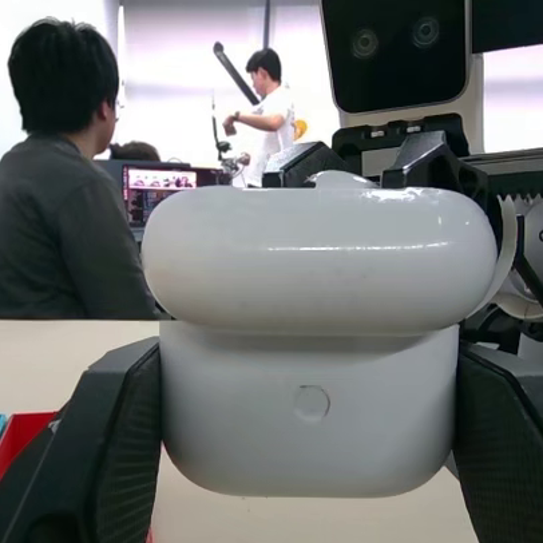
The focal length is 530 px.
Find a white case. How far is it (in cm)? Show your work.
Position in the image: (310, 351)
Opposite edges: (161, 336), (458, 336)
Size in pixels = 458 - 161 = 297 px
Real size ≈ 5.0 cm
Depth = focal length · real size / size in pixels = 530 · 5.0 / 297 = 8.9 cm
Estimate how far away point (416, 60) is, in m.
0.153
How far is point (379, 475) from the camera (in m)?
0.086
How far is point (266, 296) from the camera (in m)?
0.076
